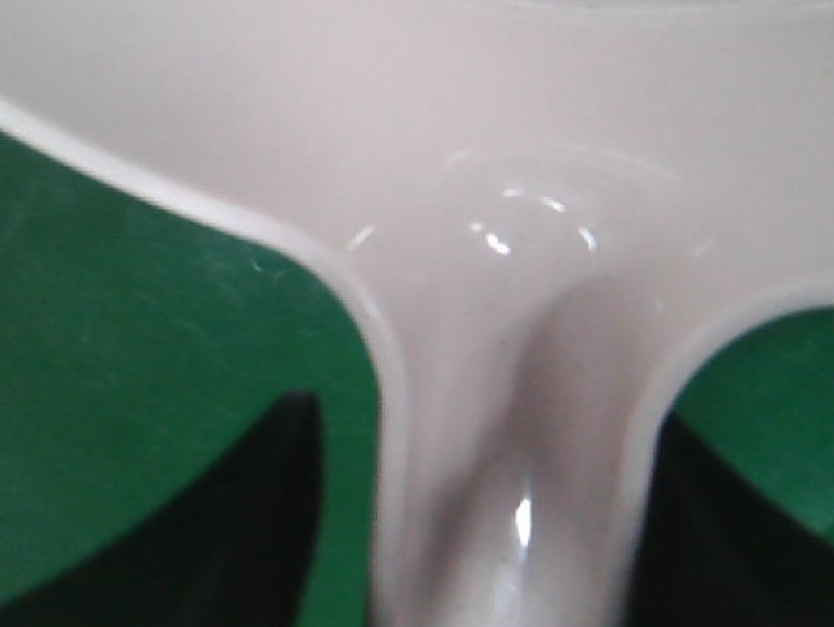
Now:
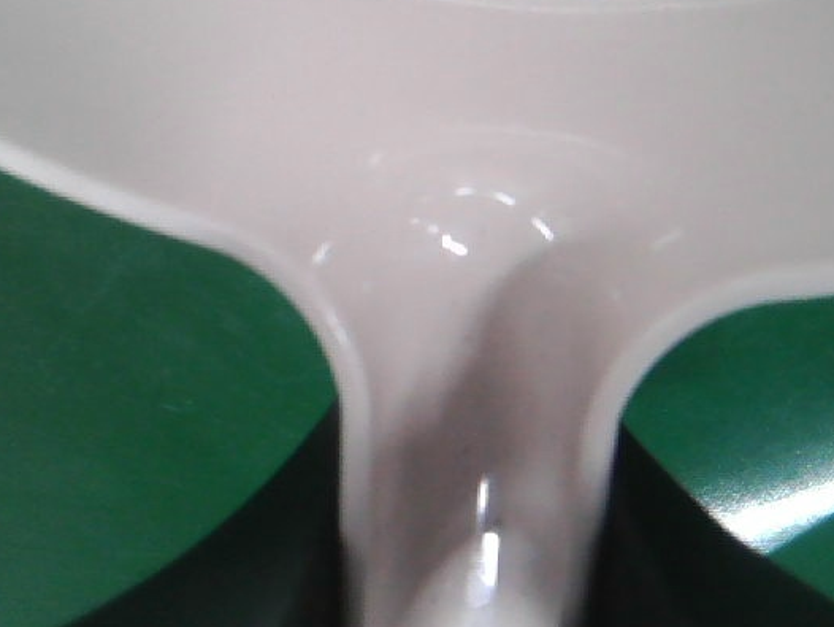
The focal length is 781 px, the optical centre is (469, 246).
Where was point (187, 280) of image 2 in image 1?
[100, 221]
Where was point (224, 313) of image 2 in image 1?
[143, 261]
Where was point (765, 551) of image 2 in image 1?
hidden
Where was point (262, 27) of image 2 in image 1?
out of view
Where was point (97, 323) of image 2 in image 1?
[6, 280]
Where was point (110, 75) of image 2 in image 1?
out of view
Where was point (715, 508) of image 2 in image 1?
hidden
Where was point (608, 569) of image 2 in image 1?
on the gripper
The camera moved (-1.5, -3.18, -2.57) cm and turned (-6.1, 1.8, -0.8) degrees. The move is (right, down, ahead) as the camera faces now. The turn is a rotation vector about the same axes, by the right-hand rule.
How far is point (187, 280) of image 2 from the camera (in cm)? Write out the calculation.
Match in image 1: (100, 221)
Lens distortion: small
Without the rotation = (100, 221) rotated by (6.1, -1.8, 0.8) degrees = (67, 131)
Disparity in y = 131 − 280 = -149 px
Pixels from centre = 131 − 246 = -115 px
Depth = (focal length × move down − pixels from centre × move ahead) ÷ disparity = (781 × (-3.18) − (-115) × (-2.57)) ÷ (-149) = (-2483.58 − 295.55) ÷ (-149) = -2779.13 ÷ (-149) = 18.7 cm
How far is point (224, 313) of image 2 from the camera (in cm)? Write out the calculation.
Match in image 1: (143, 261)
Lens distortion: small
Without the rotation = (143, 261) rotated by (6.1, -1.8, 0.8) degrees = (113, 172)
Disparity in y = 172 − 313 = -141 px
Pixels from centre = 172 − 246 = -74 px
Depth = (focal length × move down − pixels from centre × move ahead) ÷ disparity = (781 × (-3.18) − (-74) × (-2.57)) ÷ (-141) = (-2483.58 − 190.18) ÷ (-141) = -2673.76 ÷ (-141) = 19.0 cm
